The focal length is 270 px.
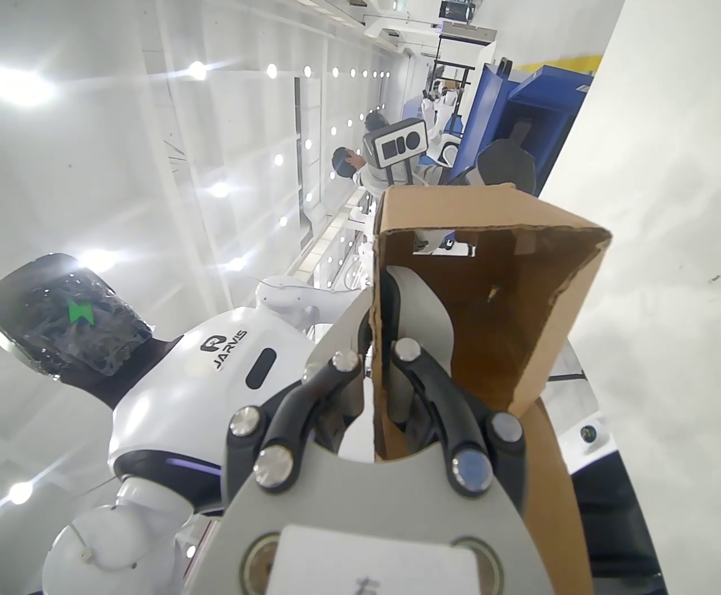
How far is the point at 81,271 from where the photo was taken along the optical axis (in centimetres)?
40.6

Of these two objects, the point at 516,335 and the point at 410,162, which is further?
the point at 410,162

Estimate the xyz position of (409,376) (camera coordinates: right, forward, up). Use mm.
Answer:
(12, 80, -27)

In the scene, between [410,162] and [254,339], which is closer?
[410,162]

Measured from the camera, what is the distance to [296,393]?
0.08 meters

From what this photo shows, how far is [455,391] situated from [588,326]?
1.541 ft

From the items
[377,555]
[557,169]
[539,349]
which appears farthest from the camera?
[557,169]

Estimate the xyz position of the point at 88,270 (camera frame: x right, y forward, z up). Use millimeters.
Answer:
(-477, 420, 25)

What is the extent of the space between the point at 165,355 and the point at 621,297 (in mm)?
695

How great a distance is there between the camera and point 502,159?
0.24 m

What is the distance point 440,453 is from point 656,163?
51.6 centimetres

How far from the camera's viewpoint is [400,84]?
656.6 cm

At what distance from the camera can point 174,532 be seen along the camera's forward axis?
30.0 centimetres

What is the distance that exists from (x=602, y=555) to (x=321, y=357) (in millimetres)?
929

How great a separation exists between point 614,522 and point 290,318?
89.0 cm

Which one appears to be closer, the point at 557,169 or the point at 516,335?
the point at 516,335

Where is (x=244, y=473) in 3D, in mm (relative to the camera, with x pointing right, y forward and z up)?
(-29, 61, -44)

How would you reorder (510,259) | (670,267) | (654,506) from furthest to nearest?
(670,267)
(654,506)
(510,259)

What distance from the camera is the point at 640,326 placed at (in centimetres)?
32.8

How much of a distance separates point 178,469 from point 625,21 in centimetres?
100.5

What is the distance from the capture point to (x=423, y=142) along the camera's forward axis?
293 mm

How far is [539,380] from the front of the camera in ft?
0.46

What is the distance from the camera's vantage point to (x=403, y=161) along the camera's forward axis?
29.8 cm
